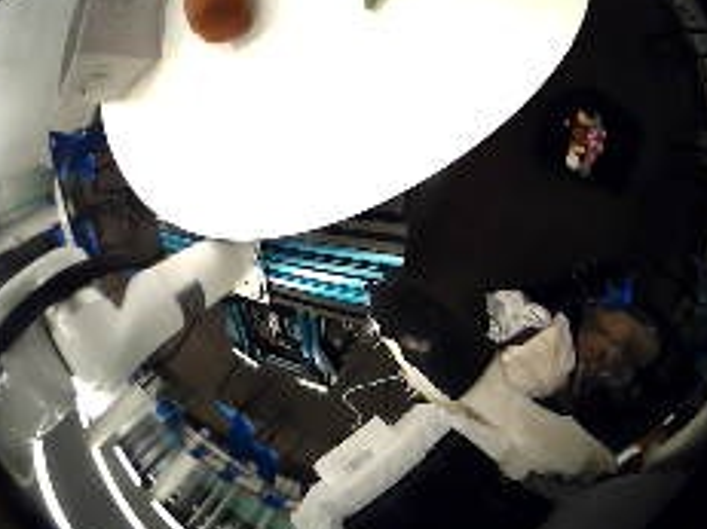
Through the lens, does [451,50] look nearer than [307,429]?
Yes

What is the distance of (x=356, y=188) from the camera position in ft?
0.735

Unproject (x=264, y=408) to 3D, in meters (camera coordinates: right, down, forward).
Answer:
(-0.996, 1.701, 2.376)

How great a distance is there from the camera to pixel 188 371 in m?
2.892

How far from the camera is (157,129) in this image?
0.272 metres

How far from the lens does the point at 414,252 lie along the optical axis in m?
1.033

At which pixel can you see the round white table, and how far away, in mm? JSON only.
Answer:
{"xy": [368, 93], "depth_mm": 175}

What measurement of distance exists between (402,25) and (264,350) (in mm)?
841

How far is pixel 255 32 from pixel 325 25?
0.094 meters

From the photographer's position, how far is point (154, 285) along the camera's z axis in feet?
0.768

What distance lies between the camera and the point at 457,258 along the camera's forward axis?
0.984m

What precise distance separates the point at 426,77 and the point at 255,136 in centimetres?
19.8

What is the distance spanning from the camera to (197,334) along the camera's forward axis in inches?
86.74

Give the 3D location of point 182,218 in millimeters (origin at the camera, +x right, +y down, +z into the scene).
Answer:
(-301, -70, 338)

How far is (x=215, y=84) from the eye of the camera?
20.9 cm

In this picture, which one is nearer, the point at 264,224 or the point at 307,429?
the point at 264,224

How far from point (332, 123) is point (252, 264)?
27.5 cm

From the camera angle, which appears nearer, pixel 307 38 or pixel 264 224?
pixel 307 38
